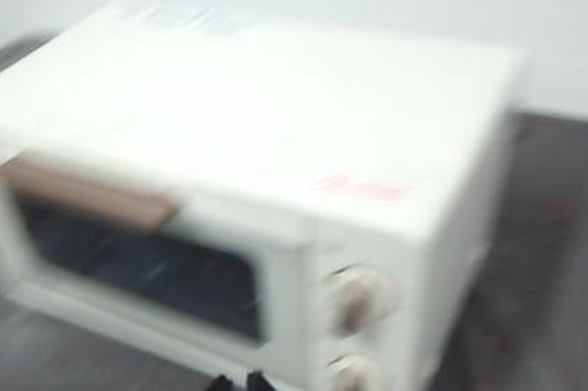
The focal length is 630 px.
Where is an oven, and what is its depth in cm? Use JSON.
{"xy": [239, 190], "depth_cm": 34.5}
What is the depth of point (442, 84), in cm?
40.1
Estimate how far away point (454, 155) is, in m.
0.344
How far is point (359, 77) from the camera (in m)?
0.422
